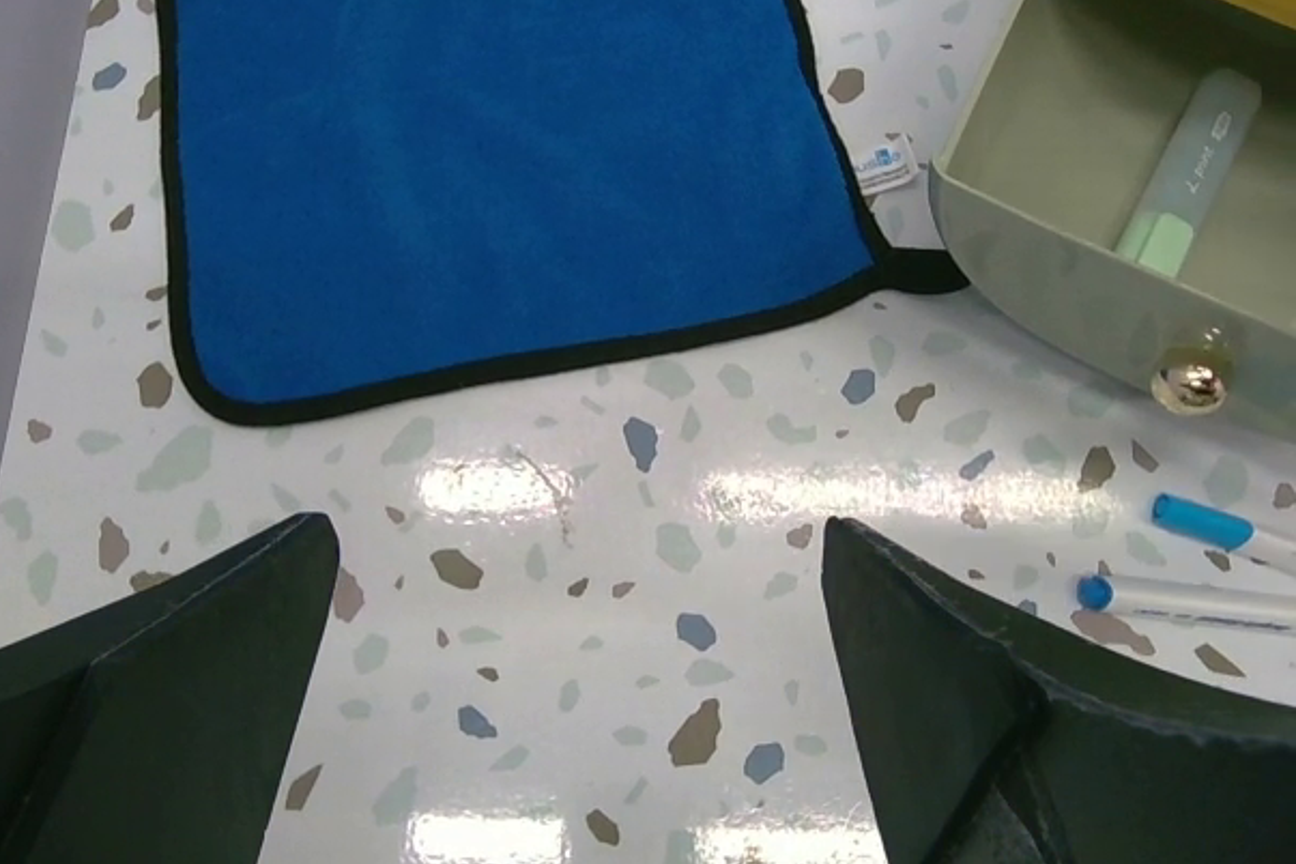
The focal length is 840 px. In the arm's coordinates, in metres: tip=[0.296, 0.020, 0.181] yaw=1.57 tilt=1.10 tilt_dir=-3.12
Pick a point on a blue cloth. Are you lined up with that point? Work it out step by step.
Blue cloth: at (495, 127)
Going straight down, the gripper lands at: (613, 577)
Error right in the picture ~ -0.050 m
Error up in the picture ~ 0.186 m
Picture right, in the arm's axes = (cos(yaw), sin(yaw)) = (cos(1.57), sin(1.57)) = (0.001, 1.000)
Picture up, in the arm's axes = (-sin(yaw), cos(yaw)) = (-1.000, 0.001)
Move = error right * picture right + error up * picture up = -0.050 * (0.001, 1.000) + 0.186 * (-1.000, 0.001) = (-0.186, -0.050) m
Target = tip + move = (0.296, 0.020) + (-0.186, -0.050) = (0.110, -0.030) m
Length of the move = sqrt((-0.186)**2 + (-0.050)**2) = 0.193 m
Lined up (within 0.02 m)? 0.193 >= 0.02, so no
